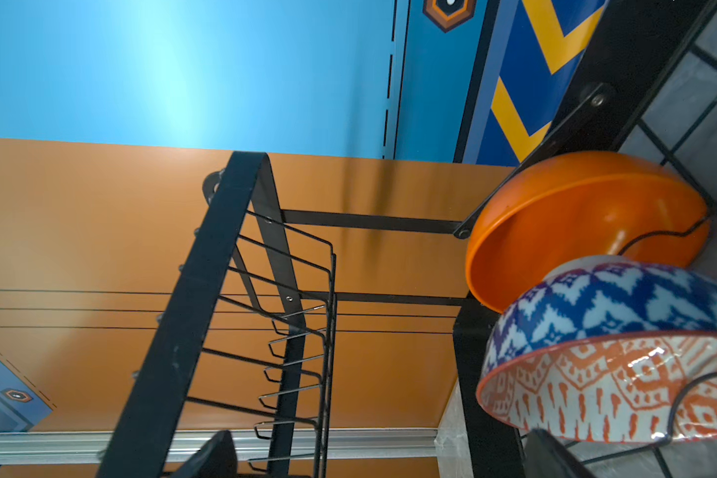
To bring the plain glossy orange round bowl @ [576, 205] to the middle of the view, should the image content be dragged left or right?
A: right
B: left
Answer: B
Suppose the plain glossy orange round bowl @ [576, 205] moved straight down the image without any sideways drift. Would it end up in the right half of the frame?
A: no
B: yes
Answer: B
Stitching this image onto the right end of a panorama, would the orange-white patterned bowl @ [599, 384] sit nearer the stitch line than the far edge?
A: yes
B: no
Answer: B
